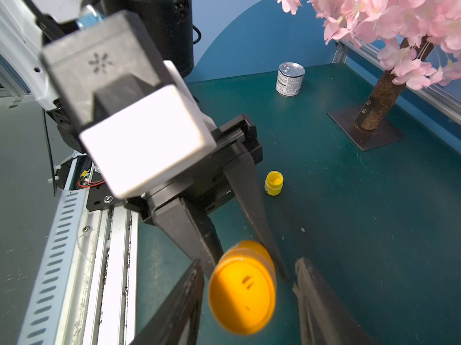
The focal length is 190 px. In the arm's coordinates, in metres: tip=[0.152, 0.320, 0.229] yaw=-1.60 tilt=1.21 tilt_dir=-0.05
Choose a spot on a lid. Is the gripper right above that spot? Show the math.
Lid: pixel (240, 289)
Where the gripper would land: (247, 272)
Error right in the picture ≈ -0.003 m
Error up in the picture ≈ -0.007 m
Picture right, in the arm's axes = (cos(yaw), sin(yaw)) = (cos(-1.60), sin(-1.60)) = (-0.029, -1.000)
Picture up, in the arm's axes = (-sin(yaw), cos(yaw)) = (1.000, -0.029)
Move = error right × picture right + error up × picture up = -0.003 × (-0.029, -1.000) + (-0.007) × (1.000, -0.029) = (-0.007, 0.003) m
Target = tip + move = (0.152, 0.320) + (-0.007, 0.003) = (0.145, 0.323) m
Length of the move = √((-0.007)² + 0.003²) = 0.008 m
Lined up (within 0.02 m)? 0.008 < 0.02, so yes
